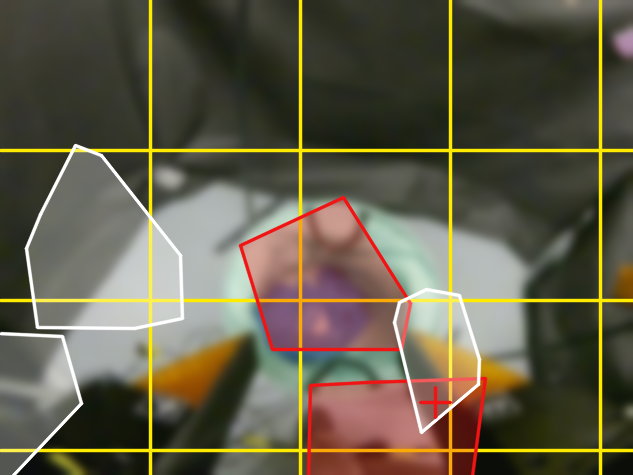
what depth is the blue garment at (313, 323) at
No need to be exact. 57 centimeters
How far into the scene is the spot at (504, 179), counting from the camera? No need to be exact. 75 centimeters
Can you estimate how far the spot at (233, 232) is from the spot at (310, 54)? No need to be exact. 67 centimeters
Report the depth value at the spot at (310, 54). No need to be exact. 52 centimeters
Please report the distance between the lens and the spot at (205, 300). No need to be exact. 81 centimeters
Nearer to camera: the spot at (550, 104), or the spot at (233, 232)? the spot at (550, 104)
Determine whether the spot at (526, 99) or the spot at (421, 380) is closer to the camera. the spot at (421, 380)
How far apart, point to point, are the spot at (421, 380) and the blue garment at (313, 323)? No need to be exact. 48 centimeters
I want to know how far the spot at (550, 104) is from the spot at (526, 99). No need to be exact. 8 centimeters
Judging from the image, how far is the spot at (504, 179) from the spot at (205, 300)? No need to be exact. 102 centimeters
